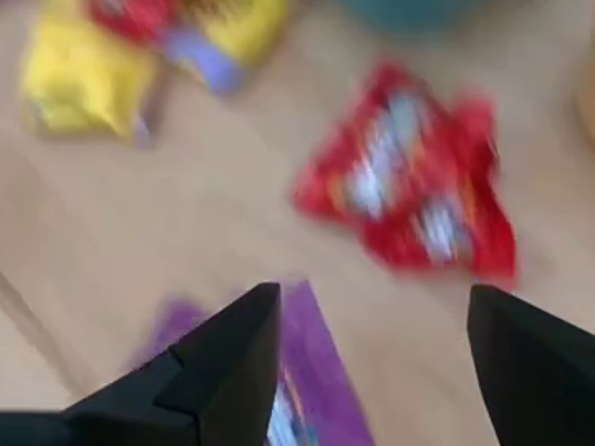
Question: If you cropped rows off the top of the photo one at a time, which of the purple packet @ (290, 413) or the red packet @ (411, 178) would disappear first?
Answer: The red packet.

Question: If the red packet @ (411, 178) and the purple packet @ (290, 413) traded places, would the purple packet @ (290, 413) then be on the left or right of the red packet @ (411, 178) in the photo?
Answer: Right.

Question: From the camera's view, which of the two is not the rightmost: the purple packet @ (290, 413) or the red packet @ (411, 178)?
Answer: The purple packet.

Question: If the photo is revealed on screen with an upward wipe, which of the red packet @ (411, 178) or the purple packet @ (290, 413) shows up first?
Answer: The purple packet.

